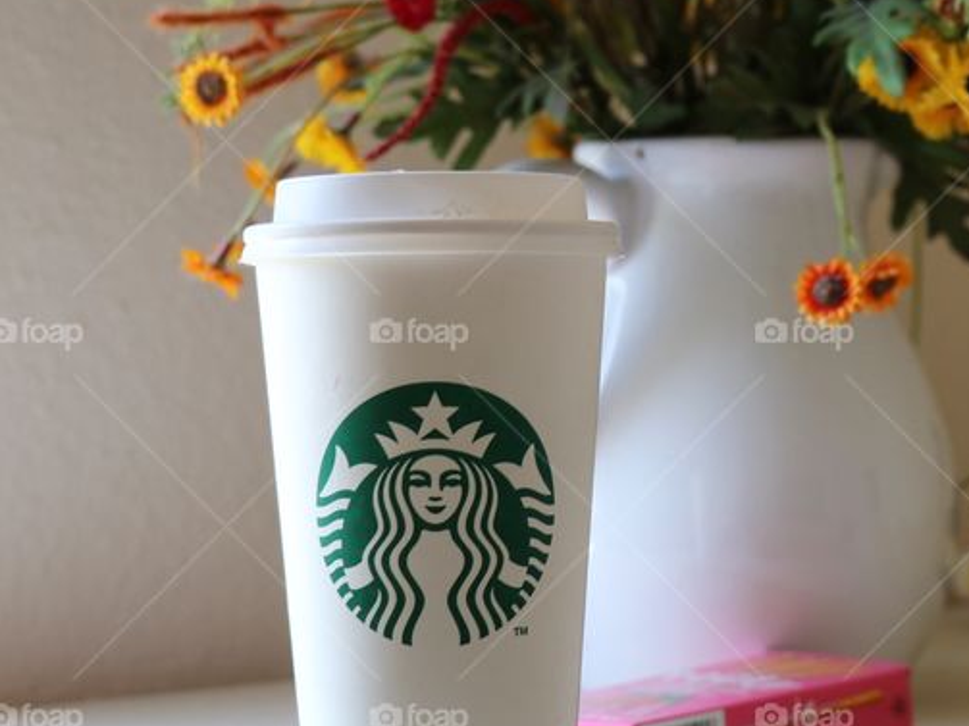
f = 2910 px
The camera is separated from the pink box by 32.5 inches.
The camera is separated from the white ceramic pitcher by 36.3 inches.
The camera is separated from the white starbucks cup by 26.9 inches.
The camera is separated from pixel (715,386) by 36.3 inches.
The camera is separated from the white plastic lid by 27.0 inches.
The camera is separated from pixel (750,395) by 36.3 inches.
